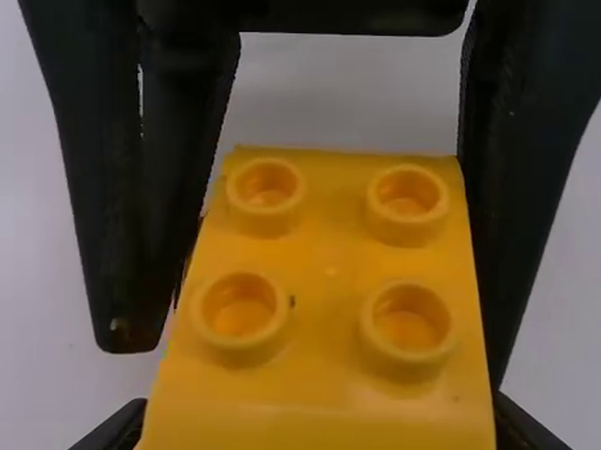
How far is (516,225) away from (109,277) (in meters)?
0.06

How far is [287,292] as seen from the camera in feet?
0.20

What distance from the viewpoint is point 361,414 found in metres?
0.05

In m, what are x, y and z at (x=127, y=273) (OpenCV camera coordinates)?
(-0.027, 0.008, 0.078)

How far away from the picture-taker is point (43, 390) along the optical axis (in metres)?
0.11

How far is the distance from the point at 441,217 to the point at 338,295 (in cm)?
1.7

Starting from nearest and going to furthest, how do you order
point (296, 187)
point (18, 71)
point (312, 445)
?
point (312, 445)
point (296, 187)
point (18, 71)

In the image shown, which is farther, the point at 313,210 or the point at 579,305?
the point at 579,305

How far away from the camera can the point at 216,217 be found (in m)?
0.07

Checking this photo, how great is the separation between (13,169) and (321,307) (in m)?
0.13

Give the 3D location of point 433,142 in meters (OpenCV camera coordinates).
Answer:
(0.040, -0.025, 0.152)

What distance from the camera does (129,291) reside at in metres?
0.08

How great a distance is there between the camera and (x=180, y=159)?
94 mm

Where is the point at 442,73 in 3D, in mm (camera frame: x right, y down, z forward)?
(49, -53, 175)

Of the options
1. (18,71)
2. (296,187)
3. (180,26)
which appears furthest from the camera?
(18,71)

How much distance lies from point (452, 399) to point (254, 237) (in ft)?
0.11

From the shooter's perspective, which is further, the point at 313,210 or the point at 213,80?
the point at 213,80

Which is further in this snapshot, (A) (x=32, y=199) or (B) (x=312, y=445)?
(A) (x=32, y=199)

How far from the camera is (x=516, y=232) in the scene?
70 mm

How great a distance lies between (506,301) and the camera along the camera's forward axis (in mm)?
75

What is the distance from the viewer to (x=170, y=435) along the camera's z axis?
5.0 cm

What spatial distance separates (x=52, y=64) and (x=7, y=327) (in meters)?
0.08

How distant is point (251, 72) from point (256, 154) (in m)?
0.11
